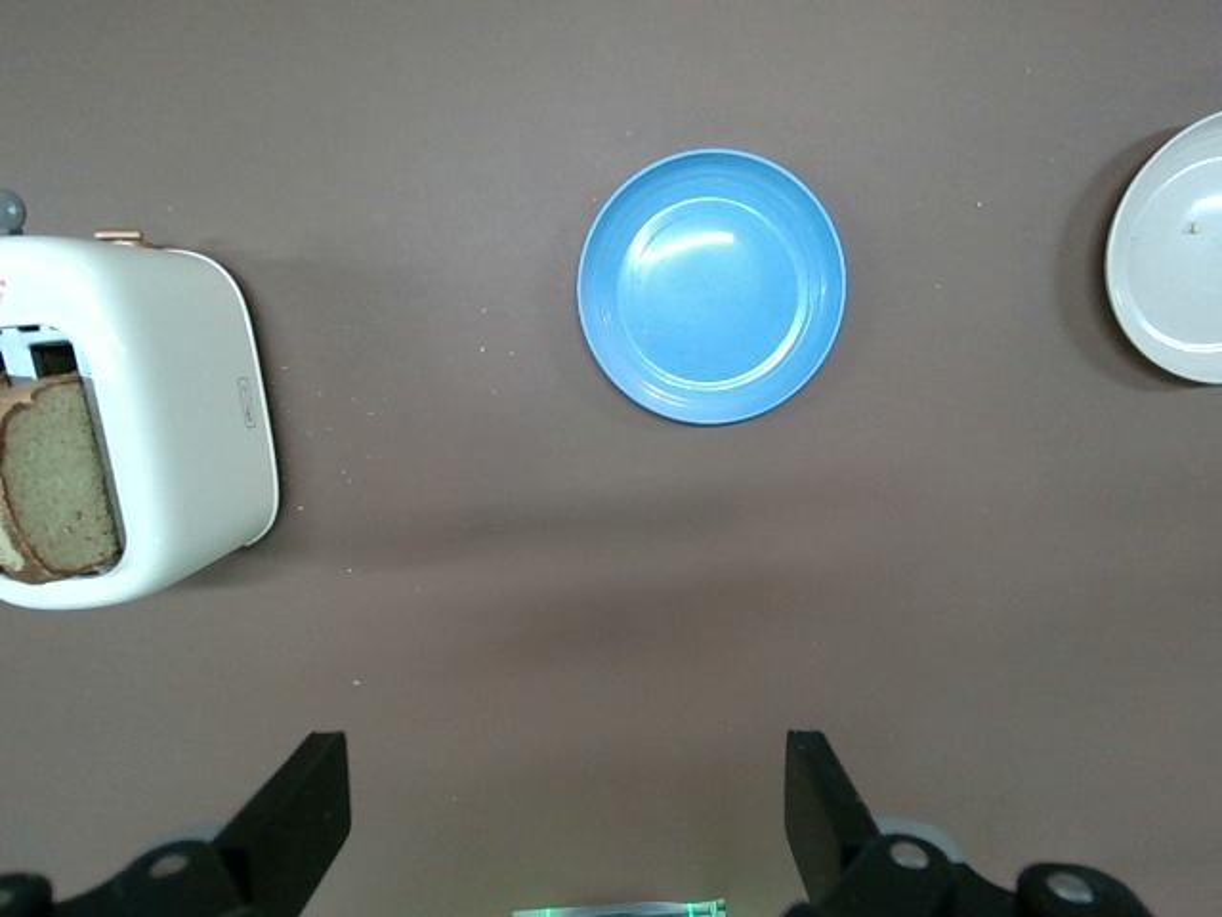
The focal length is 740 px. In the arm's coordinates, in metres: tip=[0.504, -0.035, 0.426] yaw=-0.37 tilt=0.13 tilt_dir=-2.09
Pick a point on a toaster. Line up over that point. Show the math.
Toaster: at (149, 323)
Where the gripper would land: (614, 427)
Gap right in the picture: about -0.275 m
Gap up in the picture: about 0.090 m
Picture right, in the arm's axes = (cos(yaw), sin(yaw)) = (cos(-0.37), sin(-0.37)) = (0.932, -0.362)
Picture up, in the arm's axes = (-sin(yaw), cos(yaw)) = (0.362, 0.932)
Move = gap right * picture right + gap up * picture up = -0.275 * (0.932, -0.362) + 0.090 * (0.362, 0.932) = (-0.224, 0.183) m
Goal = tip + move = (0.504, -0.035) + (-0.224, 0.183) = (0.280, 0.148) m
Distance to move = sqrt((-0.224)^2 + 0.183^2) = 0.289 m
Lined up already (within 0.02 m)? 0.289 >= 0.02, so no
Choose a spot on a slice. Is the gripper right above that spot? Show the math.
Slice: at (58, 516)
Where the gripper would land: (614, 427)
Gap right in the picture: about -0.305 m
Gap up in the picture: about -0.014 m
Picture right, in the arm's axes = (cos(yaw), sin(yaw)) = (cos(-0.37), sin(-0.37)) = (0.932, -0.362)
Picture up, in the arm's axes = (-sin(yaw), cos(yaw)) = (0.362, 0.932)
Move = gap right * picture right + gap up * picture up = -0.305 * (0.932, -0.362) + (-0.014) * (0.362, 0.932) = (-0.289, 0.097) m
Goal = tip + move = (0.504, -0.035) + (-0.289, 0.097) = (0.215, 0.062) m
Distance to move = sqrt((-0.289)^2 + 0.097^2) = 0.305 m
Lined up (within 0.02 m)? 0.305 >= 0.02, so no
